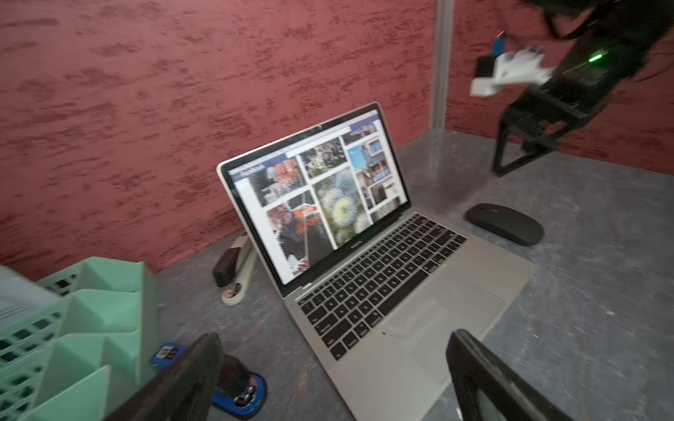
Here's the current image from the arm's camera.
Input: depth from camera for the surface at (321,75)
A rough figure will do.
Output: That's 55 centimeters.
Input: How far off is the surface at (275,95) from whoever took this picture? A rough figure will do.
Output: Somewhere near 51 centimeters.
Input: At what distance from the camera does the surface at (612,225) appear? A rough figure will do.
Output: Estimated at 38 centimeters.
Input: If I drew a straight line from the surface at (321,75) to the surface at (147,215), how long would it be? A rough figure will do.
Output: Roughly 45 centimeters in a straight line.
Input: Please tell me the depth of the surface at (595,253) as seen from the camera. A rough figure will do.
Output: Roughly 34 centimeters from the viewpoint.
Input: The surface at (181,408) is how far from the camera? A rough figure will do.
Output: The surface at (181,408) sits about 8 centimeters away.
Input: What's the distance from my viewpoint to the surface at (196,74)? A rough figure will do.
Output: Approximately 41 centimeters.
